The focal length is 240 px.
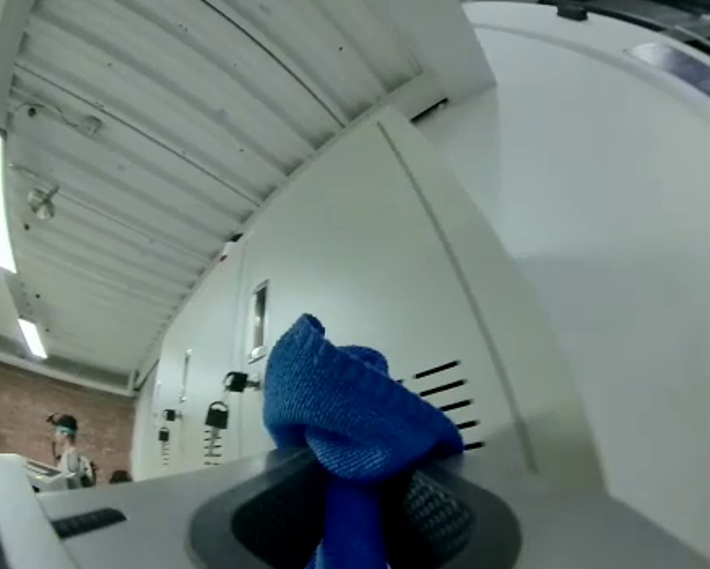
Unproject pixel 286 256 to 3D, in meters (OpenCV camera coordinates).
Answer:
(-0.084, -0.036, 0.301)

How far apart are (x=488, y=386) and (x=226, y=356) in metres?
0.32

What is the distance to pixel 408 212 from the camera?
20.0 cm

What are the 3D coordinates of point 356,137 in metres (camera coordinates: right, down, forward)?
(0.002, -0.205, 0.325)

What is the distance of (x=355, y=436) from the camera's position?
0.07m

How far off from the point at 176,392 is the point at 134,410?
17.590ft

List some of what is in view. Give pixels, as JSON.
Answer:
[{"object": "person", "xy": [65, 441]}]

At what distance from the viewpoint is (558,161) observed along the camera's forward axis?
577mm

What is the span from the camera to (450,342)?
0.13m

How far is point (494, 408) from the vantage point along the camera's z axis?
0.10 metres

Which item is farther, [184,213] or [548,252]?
[184,213]

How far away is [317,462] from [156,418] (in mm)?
727

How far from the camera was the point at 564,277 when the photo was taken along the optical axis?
46.3 cm

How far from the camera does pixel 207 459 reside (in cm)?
25.2

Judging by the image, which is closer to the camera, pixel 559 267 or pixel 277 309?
pixel 277 309

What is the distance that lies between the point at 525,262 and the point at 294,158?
1.34 m

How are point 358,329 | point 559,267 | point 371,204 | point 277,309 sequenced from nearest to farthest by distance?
1. point 358,329
2. point 371,204
3. point 277,309
4. point 559,267

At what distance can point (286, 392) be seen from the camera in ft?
0.26
